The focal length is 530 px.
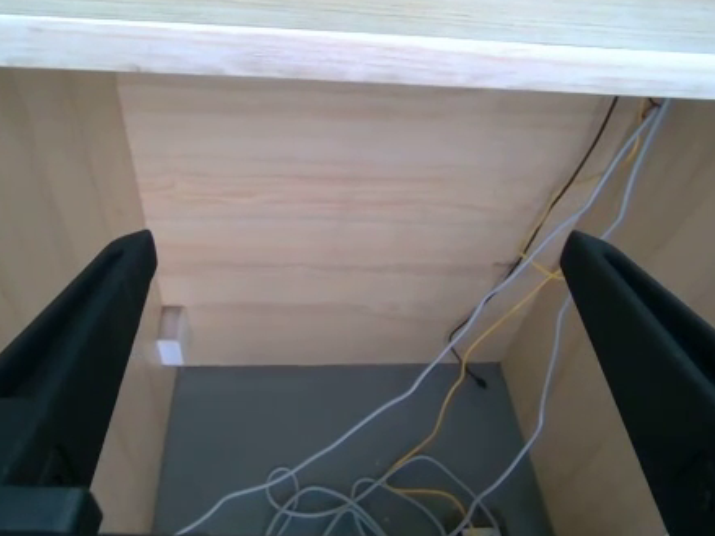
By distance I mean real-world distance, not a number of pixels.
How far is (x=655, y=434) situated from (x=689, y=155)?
0.716 metres

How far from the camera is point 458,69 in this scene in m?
0.202

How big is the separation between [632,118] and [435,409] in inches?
25.20

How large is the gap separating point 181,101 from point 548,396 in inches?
31.71

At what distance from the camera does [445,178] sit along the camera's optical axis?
0.825 m

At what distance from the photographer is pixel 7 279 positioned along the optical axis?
40.4 centimetres

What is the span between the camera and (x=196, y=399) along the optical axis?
1.044m

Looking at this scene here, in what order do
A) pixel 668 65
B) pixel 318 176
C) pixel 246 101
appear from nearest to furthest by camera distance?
1. pixel 668 65
2. pixel 246 101
3. pixel 318 176

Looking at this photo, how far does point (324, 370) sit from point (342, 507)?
26.9cm

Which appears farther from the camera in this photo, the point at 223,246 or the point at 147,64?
the point at 223,246

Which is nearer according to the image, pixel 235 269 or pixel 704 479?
pixel 704 479

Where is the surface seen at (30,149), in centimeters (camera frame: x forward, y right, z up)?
(43.9, -27.8, 10.0)

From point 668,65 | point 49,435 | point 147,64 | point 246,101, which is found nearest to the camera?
point 49,435

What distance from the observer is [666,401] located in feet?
0.319

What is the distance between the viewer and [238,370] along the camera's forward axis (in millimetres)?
1096

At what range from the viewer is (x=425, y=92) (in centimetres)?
72.1

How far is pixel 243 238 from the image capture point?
85.5 cm

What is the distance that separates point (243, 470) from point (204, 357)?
0.779 ft

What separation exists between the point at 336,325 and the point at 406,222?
0.279m

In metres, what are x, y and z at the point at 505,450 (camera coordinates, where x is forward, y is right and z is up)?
(1.080, 0.286, -0.361)

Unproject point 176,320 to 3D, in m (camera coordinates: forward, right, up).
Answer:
(0.947, -0.327, -0.096)

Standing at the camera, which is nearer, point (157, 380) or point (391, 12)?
point (391, 12)

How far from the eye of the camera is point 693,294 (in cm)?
70.4
